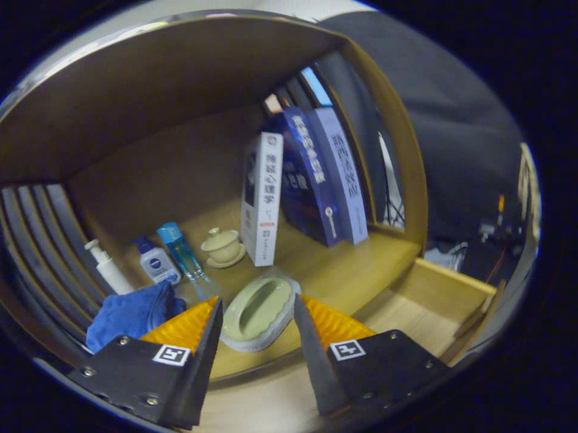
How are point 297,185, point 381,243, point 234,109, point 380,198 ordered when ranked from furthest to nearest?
point 380,198 → point 234,109 → point 297,185 → point 381,243

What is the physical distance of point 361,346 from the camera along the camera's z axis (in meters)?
0.064

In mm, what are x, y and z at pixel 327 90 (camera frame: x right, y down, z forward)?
(72, -229, 247)

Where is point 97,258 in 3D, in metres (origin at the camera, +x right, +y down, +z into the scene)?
(-0.351, 0.088, 0.227)

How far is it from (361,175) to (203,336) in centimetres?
31.1

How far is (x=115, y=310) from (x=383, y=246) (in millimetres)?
438

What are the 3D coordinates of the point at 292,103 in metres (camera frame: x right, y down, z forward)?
(0.017, -0.249, 0.322)

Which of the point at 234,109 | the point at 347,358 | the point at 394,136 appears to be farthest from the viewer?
the point at 234,109

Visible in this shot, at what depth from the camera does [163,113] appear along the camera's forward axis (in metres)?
0.260

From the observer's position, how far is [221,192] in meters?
0.425

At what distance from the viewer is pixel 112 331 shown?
128mm

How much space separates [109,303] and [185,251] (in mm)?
194

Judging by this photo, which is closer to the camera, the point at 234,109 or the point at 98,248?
the point at 98,248

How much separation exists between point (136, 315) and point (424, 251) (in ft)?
1.379

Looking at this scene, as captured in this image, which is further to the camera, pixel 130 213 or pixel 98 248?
pixel 130 213

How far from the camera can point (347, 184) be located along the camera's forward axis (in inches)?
11.14

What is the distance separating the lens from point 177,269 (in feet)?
1.128

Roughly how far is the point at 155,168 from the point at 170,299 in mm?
310

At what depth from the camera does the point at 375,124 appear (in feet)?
2.652

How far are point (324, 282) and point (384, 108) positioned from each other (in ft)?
0.923

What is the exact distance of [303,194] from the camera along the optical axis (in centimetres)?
33.1

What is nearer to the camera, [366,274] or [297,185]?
[366,274]

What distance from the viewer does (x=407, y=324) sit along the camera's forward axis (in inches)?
8.92
